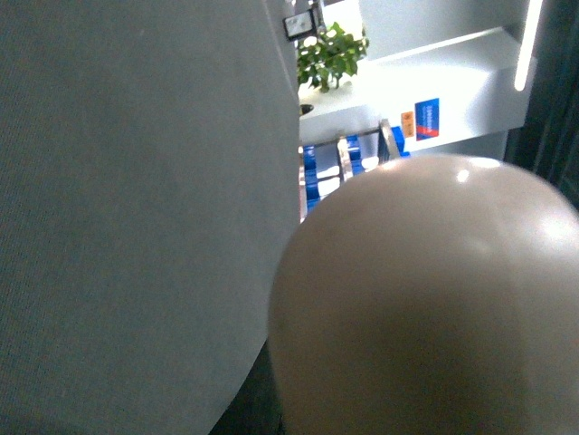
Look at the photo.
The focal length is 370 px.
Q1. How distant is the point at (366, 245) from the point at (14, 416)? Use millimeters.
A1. 197mm

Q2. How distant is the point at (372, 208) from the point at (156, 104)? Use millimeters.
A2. 330mm

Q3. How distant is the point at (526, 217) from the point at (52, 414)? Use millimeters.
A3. 234mm

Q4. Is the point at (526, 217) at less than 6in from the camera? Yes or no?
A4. yes

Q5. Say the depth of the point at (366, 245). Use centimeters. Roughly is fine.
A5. 8cm

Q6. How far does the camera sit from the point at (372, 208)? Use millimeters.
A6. 83mm

